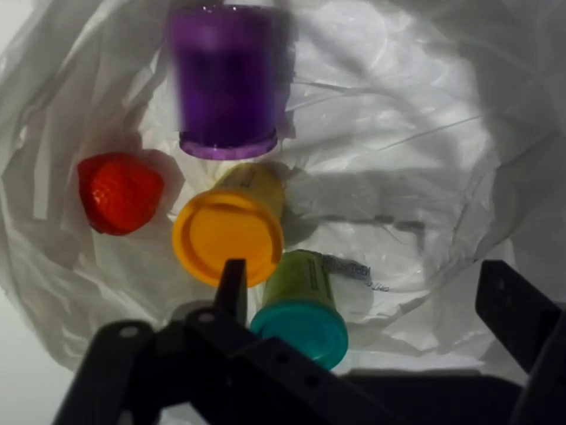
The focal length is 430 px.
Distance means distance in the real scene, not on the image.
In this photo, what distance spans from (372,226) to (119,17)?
0.517ft

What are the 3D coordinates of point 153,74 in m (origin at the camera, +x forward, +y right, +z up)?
(0.202, -0.060, 0.064)

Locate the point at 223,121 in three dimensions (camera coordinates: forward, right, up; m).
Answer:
(0.182, -0.025, 0.038)

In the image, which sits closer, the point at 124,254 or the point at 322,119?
the point at 322,119

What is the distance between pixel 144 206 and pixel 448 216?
15.9cm

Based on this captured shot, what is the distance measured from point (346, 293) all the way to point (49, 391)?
28.1 cm

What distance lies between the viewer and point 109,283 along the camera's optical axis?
0.678ft

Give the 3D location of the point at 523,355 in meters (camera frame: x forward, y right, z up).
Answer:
(0.131, 0.073, -0.043)

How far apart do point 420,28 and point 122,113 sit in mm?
145

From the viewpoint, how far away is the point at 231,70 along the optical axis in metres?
0.17

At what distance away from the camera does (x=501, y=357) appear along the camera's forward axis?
0.745 ft

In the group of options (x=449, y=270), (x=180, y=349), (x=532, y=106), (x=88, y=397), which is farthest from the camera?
(x=449, y=270)

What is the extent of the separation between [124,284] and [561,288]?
0.699 ft

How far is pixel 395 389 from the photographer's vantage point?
91 mm

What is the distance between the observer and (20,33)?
135mm

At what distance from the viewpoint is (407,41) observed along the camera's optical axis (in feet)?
0.62

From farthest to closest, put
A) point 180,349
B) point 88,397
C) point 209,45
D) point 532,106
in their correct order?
point 532,106, point 209,45, point 180,349, point 88,397

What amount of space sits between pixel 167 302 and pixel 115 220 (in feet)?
0.24

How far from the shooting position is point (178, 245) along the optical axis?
0.20 m

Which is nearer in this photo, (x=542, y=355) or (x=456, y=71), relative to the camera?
(x=542, y=355)

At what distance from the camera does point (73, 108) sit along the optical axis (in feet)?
0.61

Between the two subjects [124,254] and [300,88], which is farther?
[124,254]

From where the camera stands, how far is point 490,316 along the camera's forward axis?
0.15m
